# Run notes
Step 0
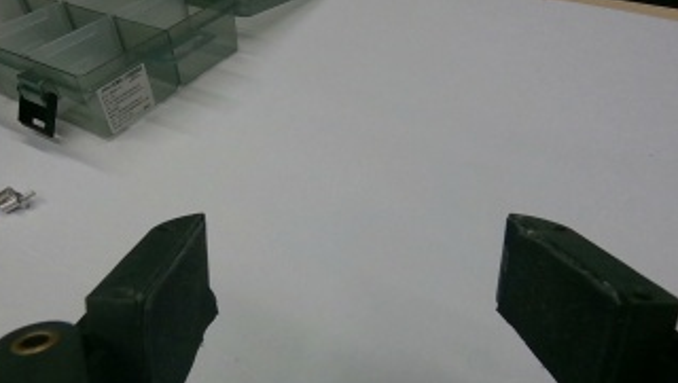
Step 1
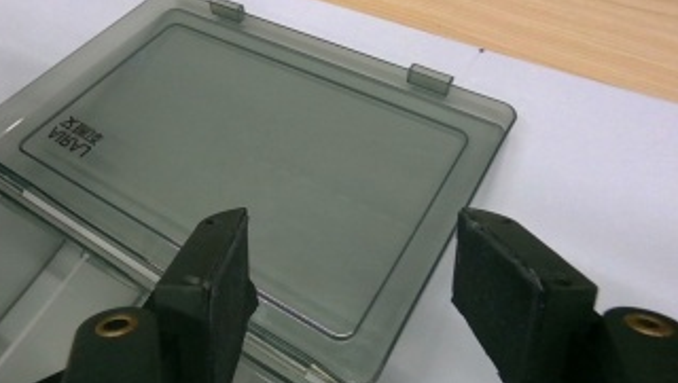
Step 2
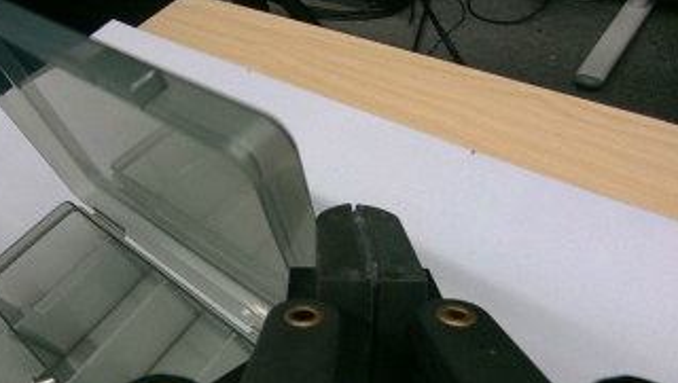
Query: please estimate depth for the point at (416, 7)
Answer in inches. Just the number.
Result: 61.9
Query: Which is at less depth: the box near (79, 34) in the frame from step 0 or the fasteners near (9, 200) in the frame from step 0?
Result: fasteners
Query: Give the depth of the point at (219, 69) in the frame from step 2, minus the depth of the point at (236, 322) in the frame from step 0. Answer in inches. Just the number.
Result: 8.5
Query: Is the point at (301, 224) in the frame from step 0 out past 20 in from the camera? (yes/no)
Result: no
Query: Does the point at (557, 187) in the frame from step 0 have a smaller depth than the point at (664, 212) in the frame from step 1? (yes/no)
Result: no
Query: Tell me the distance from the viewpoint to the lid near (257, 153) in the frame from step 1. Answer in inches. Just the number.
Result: 8.3
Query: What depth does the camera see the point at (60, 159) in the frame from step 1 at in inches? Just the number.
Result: 7.9
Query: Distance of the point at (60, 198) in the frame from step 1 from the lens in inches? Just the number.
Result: 7.4
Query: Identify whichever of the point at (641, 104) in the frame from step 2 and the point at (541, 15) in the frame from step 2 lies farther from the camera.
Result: point at (541, 15) in the frame from step 2
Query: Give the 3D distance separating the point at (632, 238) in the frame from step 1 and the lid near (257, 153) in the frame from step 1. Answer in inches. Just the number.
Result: 6.1
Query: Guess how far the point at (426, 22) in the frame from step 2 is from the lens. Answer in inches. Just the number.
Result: 59.6
